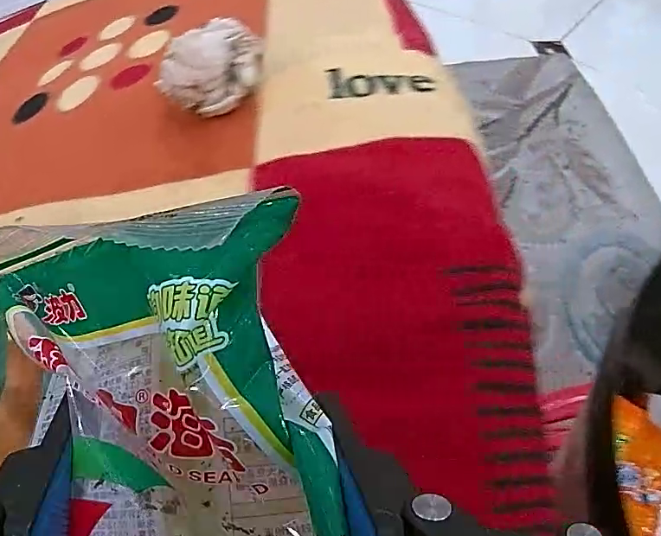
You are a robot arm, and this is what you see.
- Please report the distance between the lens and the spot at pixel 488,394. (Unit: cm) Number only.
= 16
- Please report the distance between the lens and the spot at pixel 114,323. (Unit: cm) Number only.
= 10
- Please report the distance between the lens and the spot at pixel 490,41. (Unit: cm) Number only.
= 117
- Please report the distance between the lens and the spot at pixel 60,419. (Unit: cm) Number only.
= 9
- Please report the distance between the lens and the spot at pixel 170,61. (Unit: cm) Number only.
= 25
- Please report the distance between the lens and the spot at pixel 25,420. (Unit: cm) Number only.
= 18
